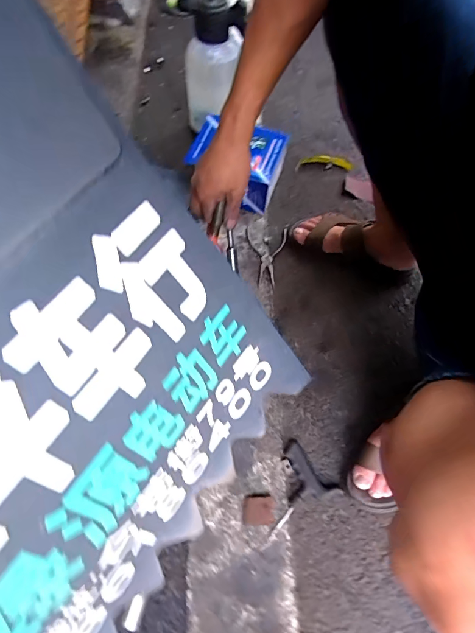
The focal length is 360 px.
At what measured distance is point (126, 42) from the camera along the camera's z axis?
0.982m

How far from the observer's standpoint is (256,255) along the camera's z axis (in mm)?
749

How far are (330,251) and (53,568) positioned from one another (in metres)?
0.666

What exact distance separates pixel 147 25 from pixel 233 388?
121.0 centimetres

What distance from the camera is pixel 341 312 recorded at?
0.700 metres

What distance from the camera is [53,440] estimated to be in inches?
6.47

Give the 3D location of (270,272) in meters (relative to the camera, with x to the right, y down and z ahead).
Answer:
(0.066, -0.088, 0.724)

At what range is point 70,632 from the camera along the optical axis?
0.635 ft

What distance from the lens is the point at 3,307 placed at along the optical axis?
0.482ft

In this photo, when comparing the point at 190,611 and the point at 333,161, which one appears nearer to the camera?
the point at 190,611

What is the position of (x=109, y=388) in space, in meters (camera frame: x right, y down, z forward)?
(-0.064, 0.036, 0.180)

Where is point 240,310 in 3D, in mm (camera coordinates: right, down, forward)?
(2, -4, 236)

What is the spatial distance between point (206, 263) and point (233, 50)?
720 millimetres

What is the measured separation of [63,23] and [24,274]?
99.8 centimetres

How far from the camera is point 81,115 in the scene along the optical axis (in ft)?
0.503

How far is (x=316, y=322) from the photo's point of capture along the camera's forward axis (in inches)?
27.15

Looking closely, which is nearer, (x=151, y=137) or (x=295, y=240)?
(x=295, y=240)

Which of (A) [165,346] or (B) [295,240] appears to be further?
(B) [295,240]

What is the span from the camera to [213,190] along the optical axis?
1.589 feet

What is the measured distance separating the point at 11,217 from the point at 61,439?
9.9cm

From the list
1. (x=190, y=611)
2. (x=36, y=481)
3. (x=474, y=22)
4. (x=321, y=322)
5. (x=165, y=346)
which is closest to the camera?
(x=36, y=481)

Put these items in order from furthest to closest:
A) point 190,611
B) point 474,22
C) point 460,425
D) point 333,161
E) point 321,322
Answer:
point 333,161 > point 321,322 > point 190,611 > point 474,22 > point 460,425

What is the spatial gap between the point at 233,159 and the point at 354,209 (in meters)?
0.441
